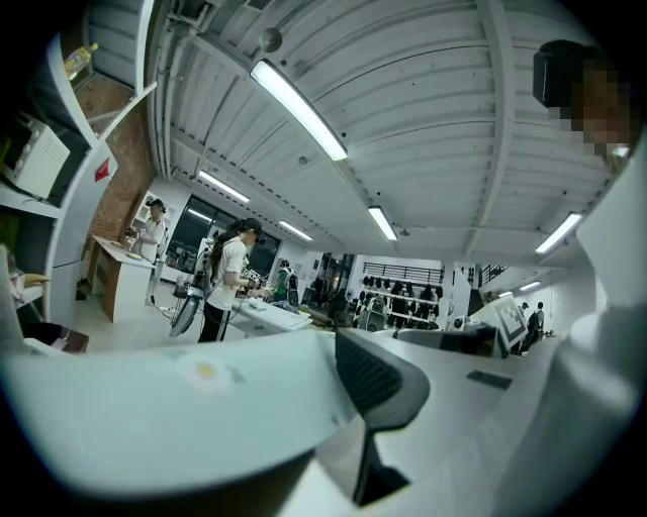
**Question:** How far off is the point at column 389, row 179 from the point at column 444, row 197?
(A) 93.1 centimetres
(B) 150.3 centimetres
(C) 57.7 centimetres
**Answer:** A

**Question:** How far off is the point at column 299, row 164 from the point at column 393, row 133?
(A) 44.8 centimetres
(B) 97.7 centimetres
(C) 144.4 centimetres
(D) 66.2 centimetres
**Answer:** C

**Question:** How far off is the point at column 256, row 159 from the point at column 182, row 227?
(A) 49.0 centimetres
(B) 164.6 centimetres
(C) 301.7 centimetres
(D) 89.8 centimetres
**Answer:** C

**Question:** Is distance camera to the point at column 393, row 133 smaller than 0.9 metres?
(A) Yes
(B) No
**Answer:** B

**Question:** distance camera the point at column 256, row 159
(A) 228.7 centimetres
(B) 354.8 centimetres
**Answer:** A

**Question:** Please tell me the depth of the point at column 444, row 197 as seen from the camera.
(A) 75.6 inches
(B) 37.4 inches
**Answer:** A

